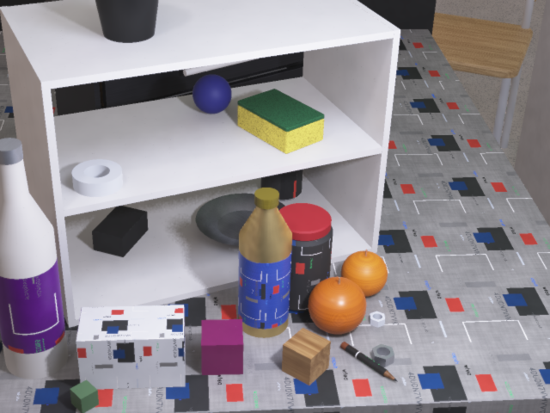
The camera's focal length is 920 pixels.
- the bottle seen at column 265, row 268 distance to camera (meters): 1.1
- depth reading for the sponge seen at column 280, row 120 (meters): 1.2
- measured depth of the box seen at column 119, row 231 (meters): 1.3
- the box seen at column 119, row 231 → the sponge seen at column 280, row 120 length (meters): 0.3
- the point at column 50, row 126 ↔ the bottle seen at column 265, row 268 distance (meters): 0.3
